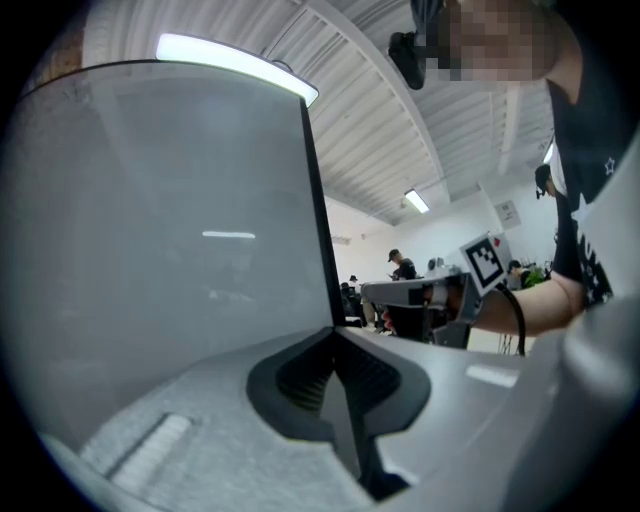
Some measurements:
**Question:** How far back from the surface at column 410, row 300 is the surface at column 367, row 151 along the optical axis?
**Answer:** around 147 centimetres

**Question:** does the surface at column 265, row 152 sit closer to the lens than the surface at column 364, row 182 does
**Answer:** yes

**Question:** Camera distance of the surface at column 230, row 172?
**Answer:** around 15 centimetres

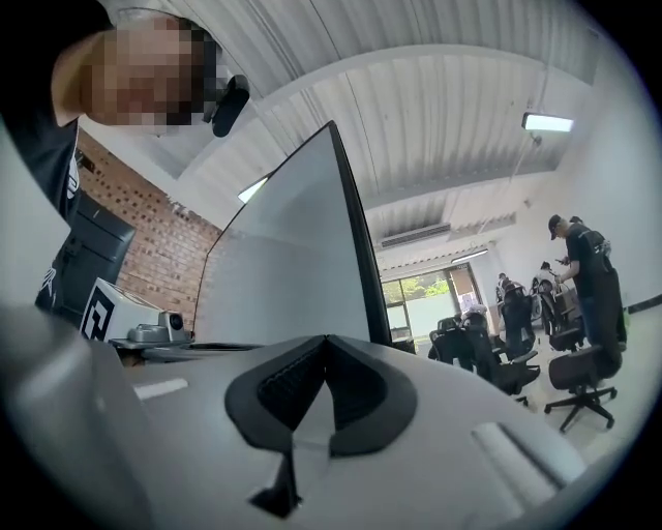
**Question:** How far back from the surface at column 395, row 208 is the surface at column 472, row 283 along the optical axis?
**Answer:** around 104 centimetres

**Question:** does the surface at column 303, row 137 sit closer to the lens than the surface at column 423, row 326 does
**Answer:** yes

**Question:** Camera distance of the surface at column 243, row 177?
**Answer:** around 150 centimetres

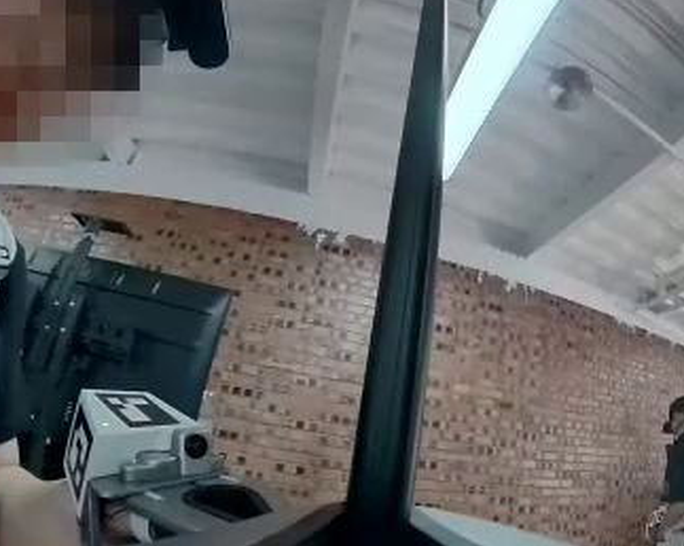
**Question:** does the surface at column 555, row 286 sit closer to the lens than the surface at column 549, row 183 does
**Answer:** no

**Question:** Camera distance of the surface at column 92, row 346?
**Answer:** around 87 centimetres

